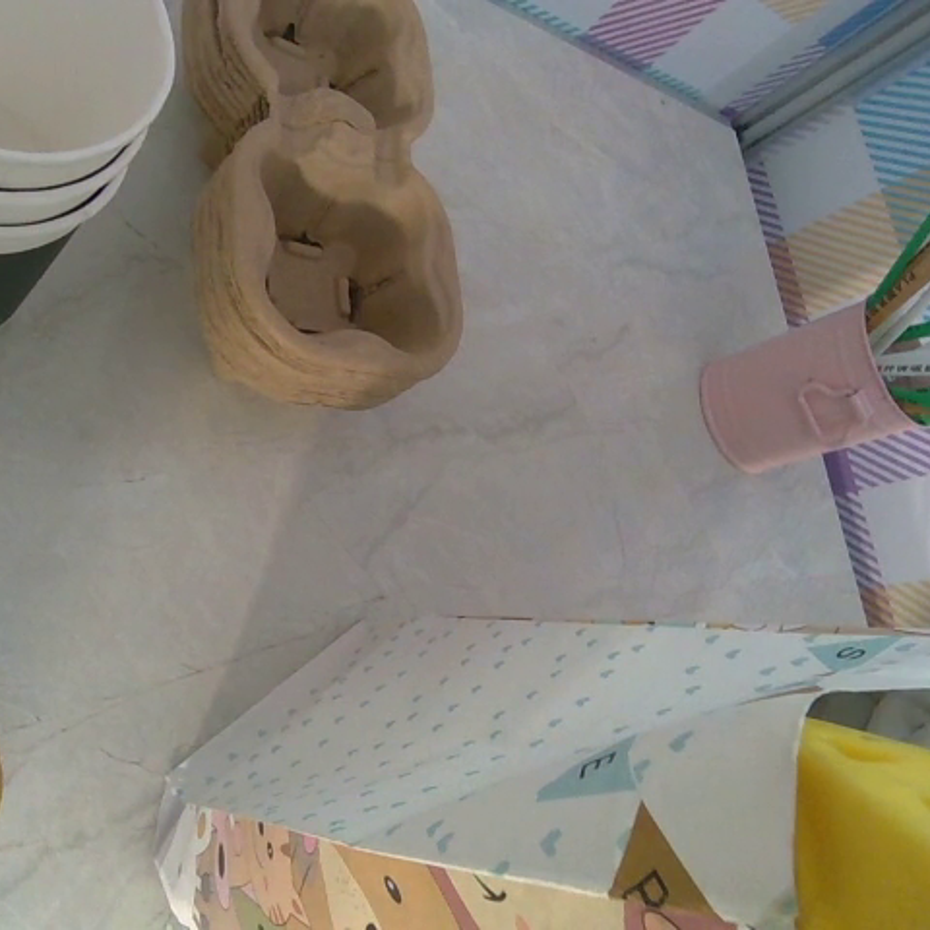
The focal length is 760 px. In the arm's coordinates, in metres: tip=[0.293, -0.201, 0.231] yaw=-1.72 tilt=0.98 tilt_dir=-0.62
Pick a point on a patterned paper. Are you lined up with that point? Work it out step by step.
Patterned paper: pixel (491, 744)
Where the gripper would land if lowered straight down: (3, 765)
Error right in the image ~ 0.076 m
Error up in the image ~ 0.003 m
Image right, in the arm's axes = (cos(yaw), sin(yaw)) = (cos(-1.72), sin(-1.72)) = (-0.149, -0.989)
Image up, in the arm's axes = (-sin(yaw), cos(yaw)) = (0.989, -0.149)
Move = error right * image right + error up * image up = 0.076 * (-0.149, -0.989) + 0.003 * (0.989, -0.149) = (-0.008, -0.076) m
New position = tip + move = (0.293, -0.201) + (-0.008, -0.076) = (0.285, -0.277) m
Length of the move = sqrt((-0.008)**2 + (-0.076)**2) = 0.076 m
Lined up (within 0.02 m)? 0.076 >= 0.02, so no
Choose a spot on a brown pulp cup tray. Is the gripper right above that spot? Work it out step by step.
Brown pulp cup tray: pixel (328, 276)
Where the gripper would land if lowered straight down: (3, 765)
Error right in the image ~ 0.095 m
Error up in the image ~ 0.203 m
Image right, in the arm's axes = (cos(yaw), sin(yaw)) = (cos(-1.72), sin(-1.72)) = (-0.149, -0.989)
Image up, in the arm's axes = (-sin(yaw), cos(yaw)) = (0.989, -0.149)
Move = error right * image right + error up * image up = 0.095 * (-0.149, -0.989) + 0.203 * (0.989, -0.149) = (0.187, -0.124) m
New position = tip + move = (0.293, -0.201) + (0.187, -0.124) = (0.480, -0.325) m
Length of the move = sqrt(0.187**2 + (-0.124)**2) = 0.224 m
Lined up (within 0.02 m)? 0.224 >= 0.02, so no
